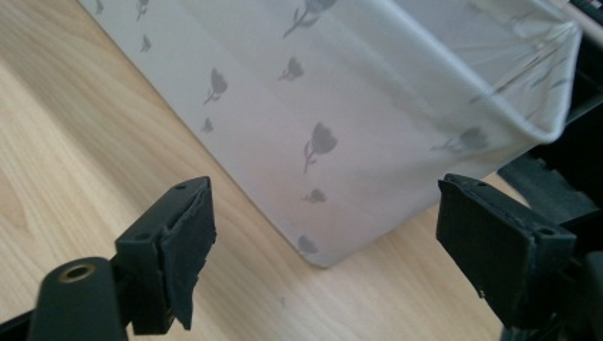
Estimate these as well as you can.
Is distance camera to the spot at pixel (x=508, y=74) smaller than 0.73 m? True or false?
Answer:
true
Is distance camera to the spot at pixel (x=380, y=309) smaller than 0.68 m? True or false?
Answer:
true
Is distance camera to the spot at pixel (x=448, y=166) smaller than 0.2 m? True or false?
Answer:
true
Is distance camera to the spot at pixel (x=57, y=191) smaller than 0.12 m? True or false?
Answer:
false
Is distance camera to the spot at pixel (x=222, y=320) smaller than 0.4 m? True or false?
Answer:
true
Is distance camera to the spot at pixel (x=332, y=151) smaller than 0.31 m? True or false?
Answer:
true
